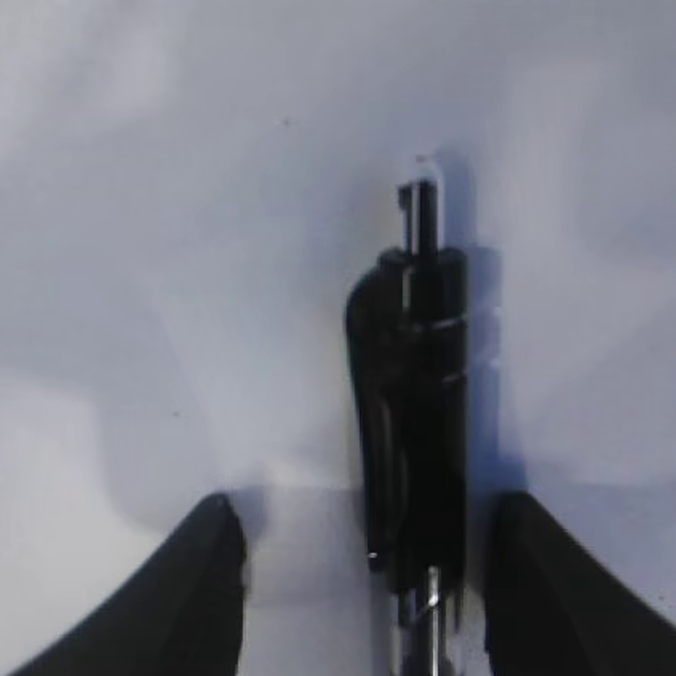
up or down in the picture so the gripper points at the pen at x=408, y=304 up
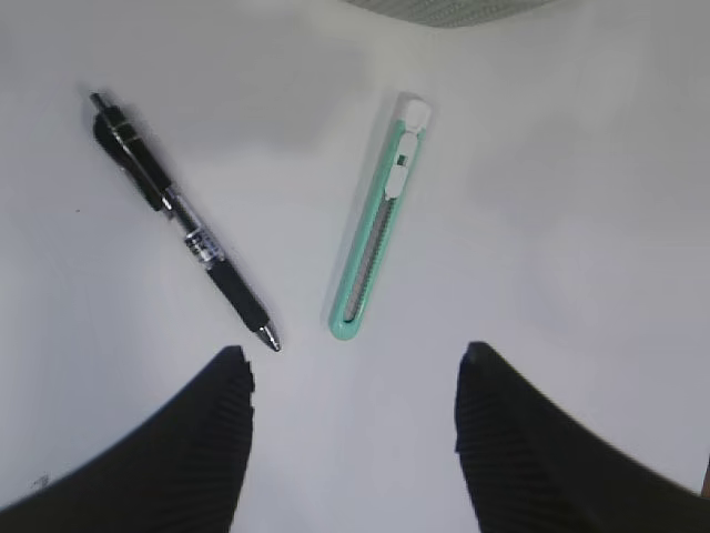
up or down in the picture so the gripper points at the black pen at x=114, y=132 up
